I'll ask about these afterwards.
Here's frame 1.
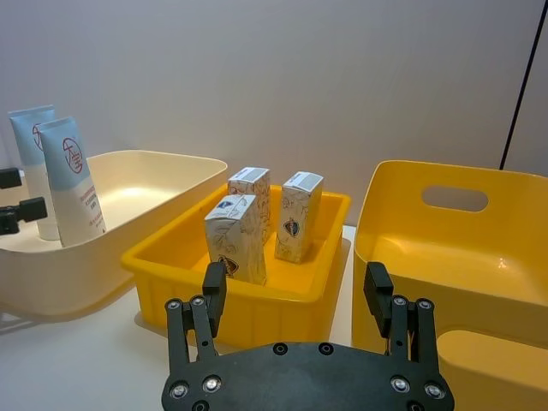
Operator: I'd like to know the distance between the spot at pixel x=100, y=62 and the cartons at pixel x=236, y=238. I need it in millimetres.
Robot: 499 mm.
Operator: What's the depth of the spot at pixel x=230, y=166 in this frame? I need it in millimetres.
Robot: 579 mm.
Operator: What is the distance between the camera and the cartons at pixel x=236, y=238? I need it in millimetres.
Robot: 300 mm.
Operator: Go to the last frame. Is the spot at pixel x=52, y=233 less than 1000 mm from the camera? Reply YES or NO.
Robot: YES.
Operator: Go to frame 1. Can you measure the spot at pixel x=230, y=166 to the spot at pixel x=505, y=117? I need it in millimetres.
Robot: 401 mm.
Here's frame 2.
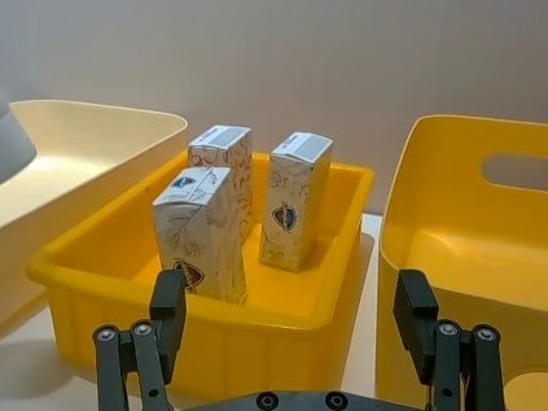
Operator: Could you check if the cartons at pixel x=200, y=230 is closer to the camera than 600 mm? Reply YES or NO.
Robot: YES.
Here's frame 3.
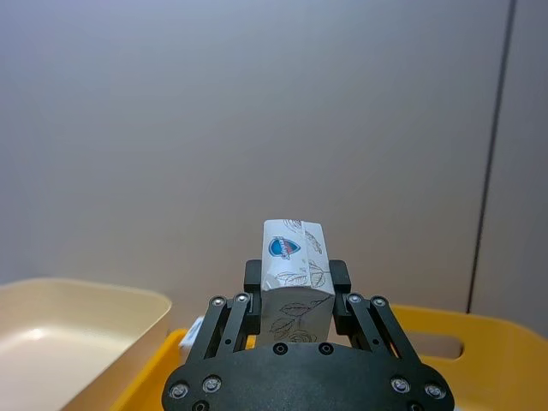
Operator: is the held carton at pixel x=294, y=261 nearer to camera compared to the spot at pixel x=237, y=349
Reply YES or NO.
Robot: NO.
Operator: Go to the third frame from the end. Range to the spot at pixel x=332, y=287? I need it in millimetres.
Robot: 359 mm.
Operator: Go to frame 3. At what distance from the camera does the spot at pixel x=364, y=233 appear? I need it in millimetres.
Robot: 432 mm.
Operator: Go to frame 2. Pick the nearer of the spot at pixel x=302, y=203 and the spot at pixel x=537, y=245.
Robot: The spot at pixel x=302, y=203.
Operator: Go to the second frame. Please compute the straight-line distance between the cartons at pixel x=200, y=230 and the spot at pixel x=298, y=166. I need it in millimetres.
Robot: 110 mm.
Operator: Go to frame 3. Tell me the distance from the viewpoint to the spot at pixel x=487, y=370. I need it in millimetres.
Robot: 394 mm.
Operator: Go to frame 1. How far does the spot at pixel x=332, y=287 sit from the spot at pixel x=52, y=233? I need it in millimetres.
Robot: 385 mm.
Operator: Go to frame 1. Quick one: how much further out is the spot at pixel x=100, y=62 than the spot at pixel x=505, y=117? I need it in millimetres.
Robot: 185 mm.
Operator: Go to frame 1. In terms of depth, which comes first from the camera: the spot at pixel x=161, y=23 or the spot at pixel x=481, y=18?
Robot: The spot at pixel x=481, y=18.
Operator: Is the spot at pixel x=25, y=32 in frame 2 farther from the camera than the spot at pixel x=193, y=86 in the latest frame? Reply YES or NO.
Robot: YES.
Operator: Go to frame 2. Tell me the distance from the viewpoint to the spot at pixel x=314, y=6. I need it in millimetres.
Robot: 477 mm.
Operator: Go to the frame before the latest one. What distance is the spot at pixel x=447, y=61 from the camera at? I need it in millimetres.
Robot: 458 mm.
